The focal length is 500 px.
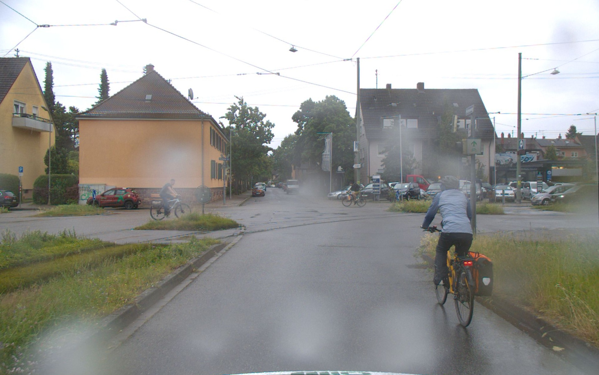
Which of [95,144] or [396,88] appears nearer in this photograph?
[95,144]

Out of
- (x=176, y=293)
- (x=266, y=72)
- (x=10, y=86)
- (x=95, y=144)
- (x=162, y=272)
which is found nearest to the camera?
(x=176, y=293)

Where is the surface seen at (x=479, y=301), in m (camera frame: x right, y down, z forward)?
(1.85, 1.18, 5.33)

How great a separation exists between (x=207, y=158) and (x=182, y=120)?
11.6 ft

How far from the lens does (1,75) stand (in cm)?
4794

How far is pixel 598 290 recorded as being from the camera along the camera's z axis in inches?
226

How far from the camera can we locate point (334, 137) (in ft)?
188

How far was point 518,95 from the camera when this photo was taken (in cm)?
4180

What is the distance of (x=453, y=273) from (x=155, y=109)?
38872 millimetres

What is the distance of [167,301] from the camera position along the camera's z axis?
6738mm

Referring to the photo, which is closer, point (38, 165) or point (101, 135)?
point (101, 135)

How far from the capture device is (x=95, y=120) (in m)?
40.4

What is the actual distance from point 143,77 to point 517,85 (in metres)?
31.8

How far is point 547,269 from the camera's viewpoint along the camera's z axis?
250 inches

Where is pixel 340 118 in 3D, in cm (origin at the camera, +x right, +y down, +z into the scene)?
(416, -727, 5880)

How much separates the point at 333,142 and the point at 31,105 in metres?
31.5

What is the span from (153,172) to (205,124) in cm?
554

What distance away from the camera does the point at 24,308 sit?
15.5ft

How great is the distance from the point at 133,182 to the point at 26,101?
58.4ft

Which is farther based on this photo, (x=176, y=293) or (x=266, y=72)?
(x=266, y=72)

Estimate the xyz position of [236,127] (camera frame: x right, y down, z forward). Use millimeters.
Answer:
(-9199, -7291, 67889)

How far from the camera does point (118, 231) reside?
55.6ft

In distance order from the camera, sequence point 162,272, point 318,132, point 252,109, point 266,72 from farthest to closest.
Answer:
point 252,109 > point 318,132 > point 266,72 > point 162,272
